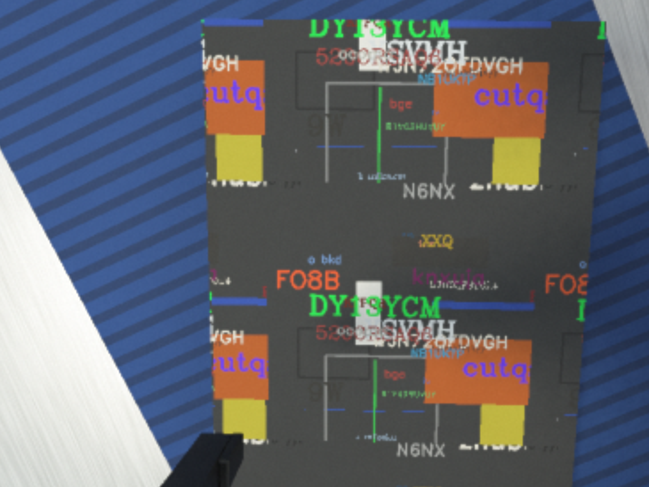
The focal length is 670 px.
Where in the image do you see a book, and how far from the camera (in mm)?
(399, 281), 220 mm

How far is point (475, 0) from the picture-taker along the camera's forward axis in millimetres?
233

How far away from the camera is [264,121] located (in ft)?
0.715

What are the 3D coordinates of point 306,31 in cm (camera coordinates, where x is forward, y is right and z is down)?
(21.4, -0.5, -6.6)

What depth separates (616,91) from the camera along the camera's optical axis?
23.2 cm

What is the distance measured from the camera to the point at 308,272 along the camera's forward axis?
0.728ft

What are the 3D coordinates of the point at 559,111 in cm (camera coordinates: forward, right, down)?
(21.0, 7.4, -4.1)

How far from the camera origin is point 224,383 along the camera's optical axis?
22.9 cm

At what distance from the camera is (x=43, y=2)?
24.6cm

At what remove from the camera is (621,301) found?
0.240 meters

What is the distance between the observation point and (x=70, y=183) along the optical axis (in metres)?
0.252
